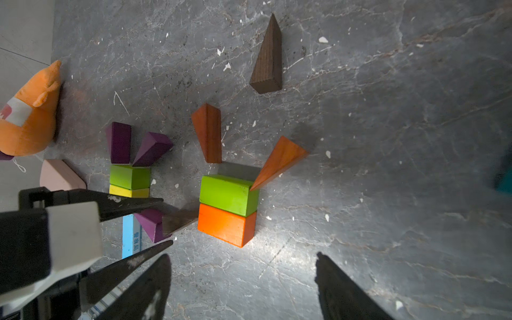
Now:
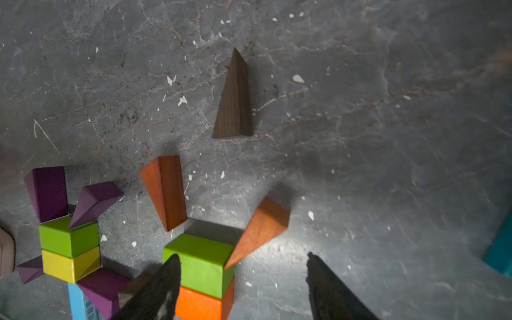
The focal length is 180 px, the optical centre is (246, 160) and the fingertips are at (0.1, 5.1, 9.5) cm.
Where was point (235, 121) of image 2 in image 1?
[269, 67]
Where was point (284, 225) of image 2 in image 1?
[304, 150]
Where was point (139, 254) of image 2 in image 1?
[180, 194]
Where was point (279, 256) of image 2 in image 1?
[297, 192]
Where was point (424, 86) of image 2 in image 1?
[436, 34]
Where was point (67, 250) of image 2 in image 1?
[128, 183]
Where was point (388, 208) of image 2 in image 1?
[400, 143]
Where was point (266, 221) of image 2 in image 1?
[288, 145]
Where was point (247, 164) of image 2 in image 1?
[275, 113]
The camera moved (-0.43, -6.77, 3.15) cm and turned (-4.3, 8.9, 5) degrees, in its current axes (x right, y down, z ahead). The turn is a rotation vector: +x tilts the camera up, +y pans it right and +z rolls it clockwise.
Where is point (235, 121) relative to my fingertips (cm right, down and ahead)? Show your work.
Same point in image 1: (269, 67)
Lens distortion: small, but non-square pixels can throw off triangulation
Depth ≈ 13.5 cm
Right of the camera ≈ -0.8 cm
Down from the camera ≈ -2.7 cm
Offset = (right, down, depth) - fingertips = (-0.8, -2.7, 13.5) - (0.1, 5.1, 9.5) = (-0.9, -7.8, 4.0) cm
Is that point where the fingertips would close? no
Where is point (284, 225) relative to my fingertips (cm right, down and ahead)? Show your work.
Same point in image 1: (304, 150)
Lens distortion: small
Without the rotation = (304, 150) rotated by (4.3, -8.9, -5) degrees = (273, 133)
Parallax in y = 133 - 225 = -92 px
Pixels from centre = 133 - 160 = -27 px
Depth = (focal length × move down - pixels from centre × move ahead) / parallax = (180 × (-6.77) - (-27) × 3.15) / (-92) = (-1218.6 - (-85.05)) / (-92) = -1133.55 / (-92) = 12.3 cm
Right of the camera ≈ 2.6 cm
Down from the camera ≈ 4.2 cm
Offset = (right, down, depth) - fingertips = (2.6, 4.2, 12.3) - (0.1, 5.1, 9.5) = (2.5, -0.9, 2.8) cm
Is that point where the fingertips would close? no
